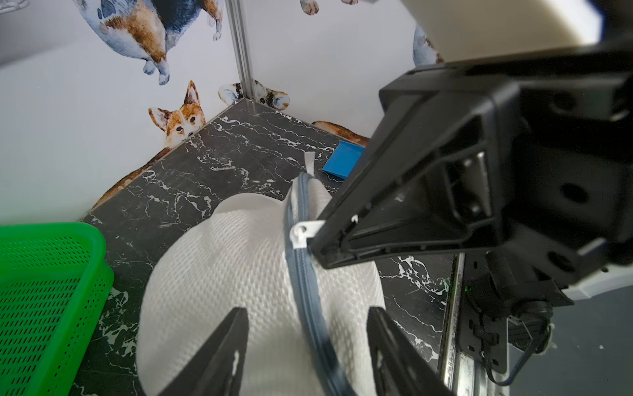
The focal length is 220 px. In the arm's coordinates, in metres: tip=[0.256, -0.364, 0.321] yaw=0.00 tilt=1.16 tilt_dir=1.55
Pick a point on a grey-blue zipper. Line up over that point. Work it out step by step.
Grey-blue zipper: at (330, 373)
Going straight down, the gripper lands at: (308, 323)
Gap right in the image ≈ 0.011 m
Gap up in the image ≈ -0.017 m
Image right, in the arm's axes = (cos(yaw), sin(yaw)) = (cos(0.00), sin(0.00)) = (1.000, 0.000)
Image up, in the arm's axes = (-sin(yaw), cos(yaw)) = (0.000, 1.000)
Move = gap right × image right + gap up × image up = 0.011 × (1.000, 0.000) + (-0.017) × (0.000, 1.000) = (0.011, -0.017) m
Goal = tip + move = (0.256, -0.364) + (0.011, -0.017) = (0.267, -0.381) m
Length of the move = √(0.011² + (-0.017)²) = 0.02025 m
Lined up already (within 0.02 m)? 0.02025 ≥ 0.02, so no
